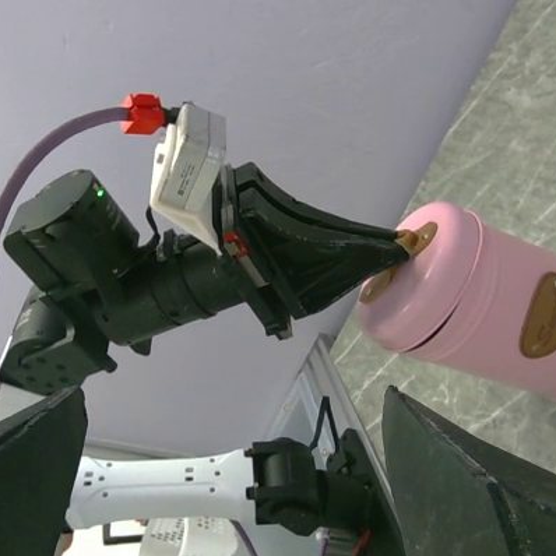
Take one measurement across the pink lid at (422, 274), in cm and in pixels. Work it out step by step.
Real size ~ 10.1 cm
Edge pixels: (384, 346), (459, 207)
Size in pixels = sqrt((459 - 384)**2 + (346 - 207)**2) = 158 px
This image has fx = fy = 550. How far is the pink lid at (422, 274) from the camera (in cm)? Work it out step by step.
Distance from the camera = focal length * real size / size in pixels = 550 * 10.1 / 158 = 35.2 cm
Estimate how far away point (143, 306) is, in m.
0.362
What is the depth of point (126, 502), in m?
0.556
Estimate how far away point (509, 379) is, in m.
0.385
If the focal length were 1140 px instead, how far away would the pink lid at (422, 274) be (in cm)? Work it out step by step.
Distance from the camera = focal length * real size / size in pixels = 1140 * 10.1 / 158 = 72.9 cm
